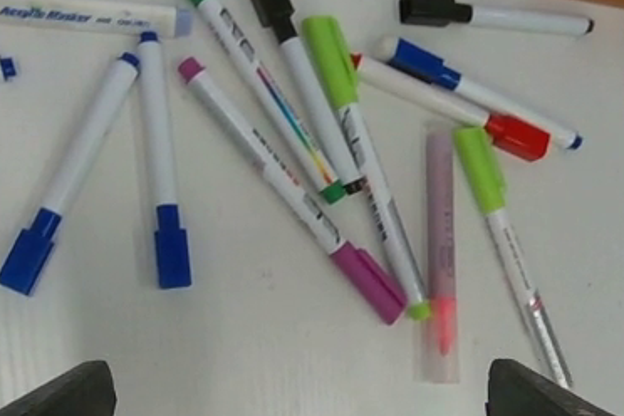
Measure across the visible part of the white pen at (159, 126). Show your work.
Physical size: about 10.3 cm
Edges: (150, 32), (175, 287)
Size in pixels = sqrt((175 - 150)^2 + (287 - 32)^2) = 256 px
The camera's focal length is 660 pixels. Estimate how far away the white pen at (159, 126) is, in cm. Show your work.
Depth = focal length * physical size / size in pixels = 660 * 10.3 / 256 = 26.6 cm
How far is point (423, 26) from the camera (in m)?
0.30
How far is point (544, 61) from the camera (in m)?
0.32
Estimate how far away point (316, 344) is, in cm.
28.3
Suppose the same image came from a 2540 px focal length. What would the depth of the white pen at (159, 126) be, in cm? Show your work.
Depth = focal length * physical size / size in pixels = 2540 * 10.3 / 256 = 102.2 cm
